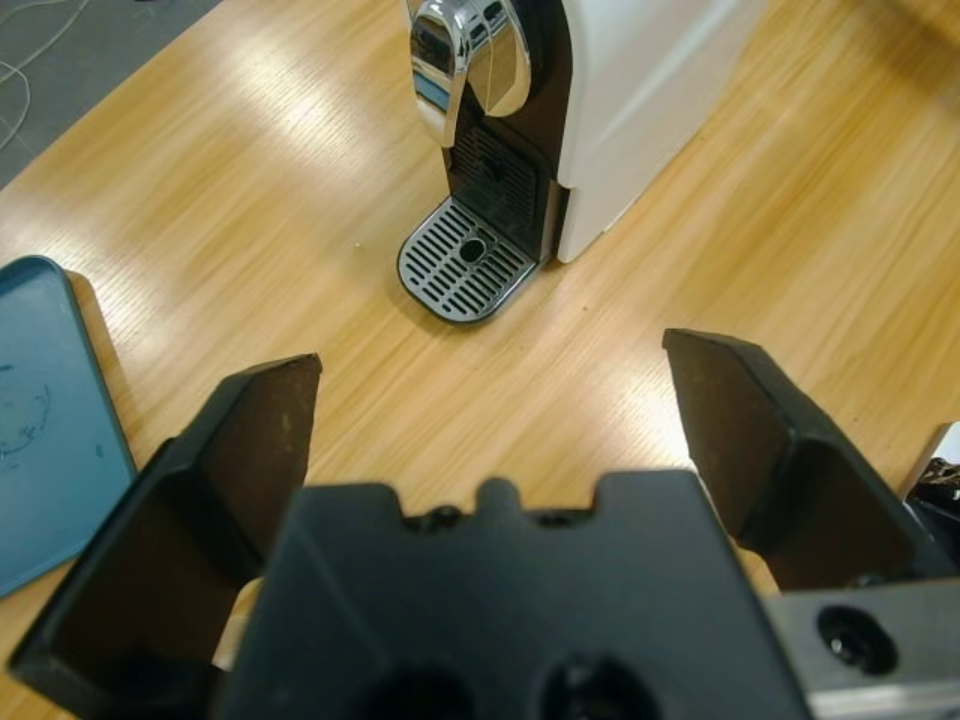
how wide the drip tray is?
About 8.3 centimeters
